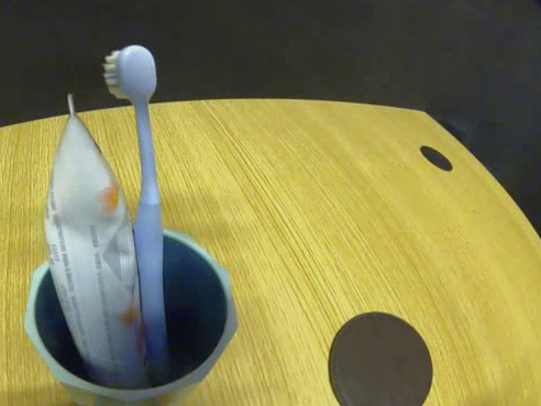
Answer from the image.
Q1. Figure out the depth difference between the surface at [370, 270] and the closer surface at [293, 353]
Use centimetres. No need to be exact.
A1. Roughly 9 cm farther from the camera.

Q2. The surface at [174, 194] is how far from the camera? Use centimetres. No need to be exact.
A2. Approximately 32 cm.

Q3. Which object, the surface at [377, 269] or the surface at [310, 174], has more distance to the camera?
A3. the surface at [310, 174]

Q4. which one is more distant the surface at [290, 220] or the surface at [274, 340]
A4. The surface at [290, 220] is further away.

